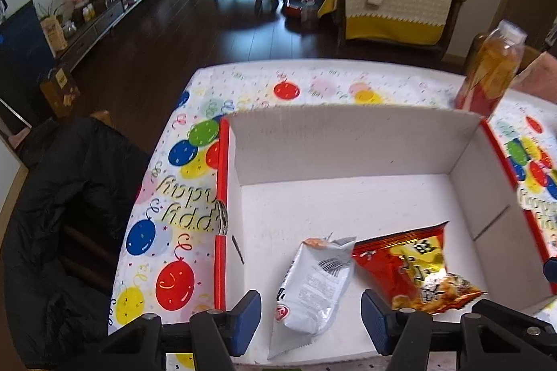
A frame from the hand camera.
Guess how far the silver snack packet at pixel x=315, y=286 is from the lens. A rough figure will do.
Roughly 26cm.
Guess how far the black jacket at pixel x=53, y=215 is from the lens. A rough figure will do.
Roughly 32cm.
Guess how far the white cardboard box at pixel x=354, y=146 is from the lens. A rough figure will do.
Roughly 31cm.
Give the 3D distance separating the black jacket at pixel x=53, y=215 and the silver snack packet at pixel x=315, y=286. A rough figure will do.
I get 39cm.
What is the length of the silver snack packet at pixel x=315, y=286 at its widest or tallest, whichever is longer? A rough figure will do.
I make the silver snack packet at pixel x=315, y=286 about 11cm.
